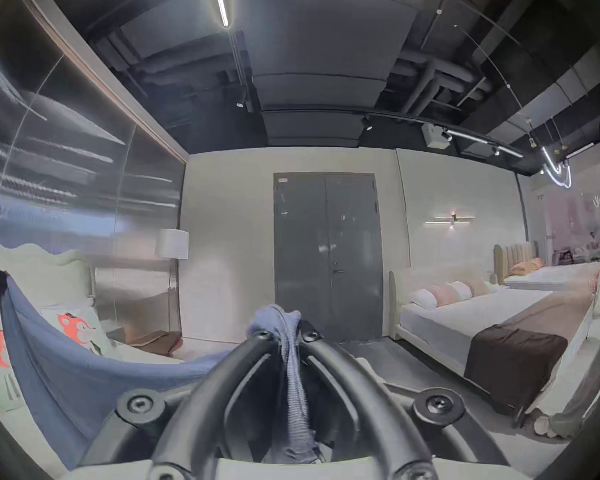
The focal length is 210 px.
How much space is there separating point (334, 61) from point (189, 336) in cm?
362.6

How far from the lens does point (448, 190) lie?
2.783 metres

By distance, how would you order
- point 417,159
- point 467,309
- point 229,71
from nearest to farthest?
1. point 467,309
2. point 229,71
3. point 417,159

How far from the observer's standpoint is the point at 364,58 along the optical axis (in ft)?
4.165

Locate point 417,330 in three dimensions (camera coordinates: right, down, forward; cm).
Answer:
(127.3, 98.5, 188.8)

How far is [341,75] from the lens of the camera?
1.505 m

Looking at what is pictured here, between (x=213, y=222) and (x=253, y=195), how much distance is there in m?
0.668

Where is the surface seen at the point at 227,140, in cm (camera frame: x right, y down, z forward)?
(-111.3, -151.8, 281.2)

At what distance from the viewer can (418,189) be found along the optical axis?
2.769 metres

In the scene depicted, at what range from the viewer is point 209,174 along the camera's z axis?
2745mm

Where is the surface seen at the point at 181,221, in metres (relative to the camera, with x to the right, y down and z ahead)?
(-1.701, -0.253, 2.642)

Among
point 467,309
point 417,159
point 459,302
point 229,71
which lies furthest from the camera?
point 417,159

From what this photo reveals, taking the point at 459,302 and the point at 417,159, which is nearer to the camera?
the point at 459,302

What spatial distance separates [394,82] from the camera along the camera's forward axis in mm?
2320

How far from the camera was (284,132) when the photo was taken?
2.499 meters

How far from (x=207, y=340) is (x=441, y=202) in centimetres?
403.1

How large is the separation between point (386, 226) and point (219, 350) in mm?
2721

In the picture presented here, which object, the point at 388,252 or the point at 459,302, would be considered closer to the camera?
the point at 459,302

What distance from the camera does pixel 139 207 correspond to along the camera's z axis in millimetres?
1767

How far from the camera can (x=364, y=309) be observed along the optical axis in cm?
259.1

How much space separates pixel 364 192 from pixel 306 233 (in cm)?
101.4

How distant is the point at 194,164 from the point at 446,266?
4041mm

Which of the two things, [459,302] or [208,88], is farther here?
[208,88]
